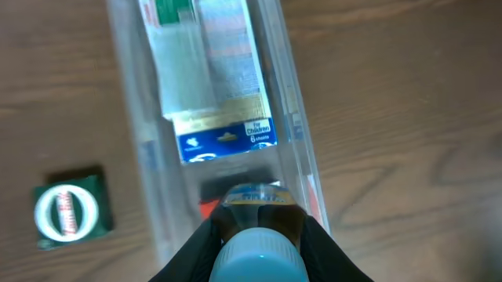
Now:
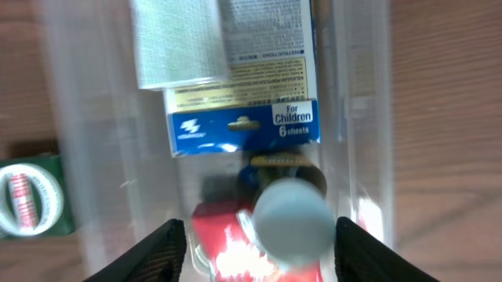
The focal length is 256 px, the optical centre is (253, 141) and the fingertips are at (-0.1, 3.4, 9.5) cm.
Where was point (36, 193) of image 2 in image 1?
[78, 206]
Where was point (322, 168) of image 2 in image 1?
[281, 161]
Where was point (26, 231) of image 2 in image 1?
[68, 237]
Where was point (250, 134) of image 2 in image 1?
[232, 143]
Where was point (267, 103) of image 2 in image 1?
[241, 123]
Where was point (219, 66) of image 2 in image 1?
[211, 100]
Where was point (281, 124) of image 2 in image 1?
[251, 134]
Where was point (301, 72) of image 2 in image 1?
[259, 102]
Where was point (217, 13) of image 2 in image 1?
[207, 69]
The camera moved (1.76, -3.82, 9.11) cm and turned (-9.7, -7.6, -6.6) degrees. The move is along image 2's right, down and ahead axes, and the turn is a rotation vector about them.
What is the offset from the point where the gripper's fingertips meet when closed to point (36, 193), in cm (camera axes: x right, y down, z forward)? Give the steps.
Same point in image 1: (78, 206)
Lens distortion: small
Corrected for the turn = (78, 206) rotated by (9.7, 7.6, 6.6) degrees = (124, 142)
Shift in x = 124 − 36 = 88 px
Pixels from centre = 124 − 253 = -129 px
Depth = (focal length × move right − pixels from centre × move ahead) / shift = (256 × 1.76 − (-129) × 9.11) / 88 = (450.56 − (-1175.19)) / 88 = 1625.75 / 88 = 18.5 cm
Right of the camera ≈ -15.9 cm
Down from the camera ≈ 3.8 cm
From the fingertips = (right, down, depth) − fingertips = (-15.9, 3.8, 18.5) − (-0.1, 3.4, 9.5) = (-15.8, 0.4, 9.0) cm
If I closed now, would that point be between the fingertips? no
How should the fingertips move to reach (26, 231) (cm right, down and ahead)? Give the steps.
Same point in image 1: (68, 237)
Lens distortion: small
Corrected for the turn = (68, 237) rotated by (9.7, 7.6, 6.6) degrees = (115, 167)
Shift in x = 115 − 26 = 89 px
Pixels from centre = 115 − 253 = -138 px
Depth = (focal length × move right − pixels from centre × move ahead) / shift = (256 × 1.76 − (-138) × 9.11) / 89 = (450.56 − (-1257.18)) / 89 = 1707.74 / 89 = 19.2 cm
Right of the camera ≈ -17.3 cm
Down from the camera ≈ 6.8 cm
From the fingertips = (right, down, depth) − fingertips = (-17.3, 6.8, 19.2) − (-0.1, 3.4, 9.5) = (-17.2, 3.4, 9.7) cm
If I closed now, would that point be between the fingertips? no
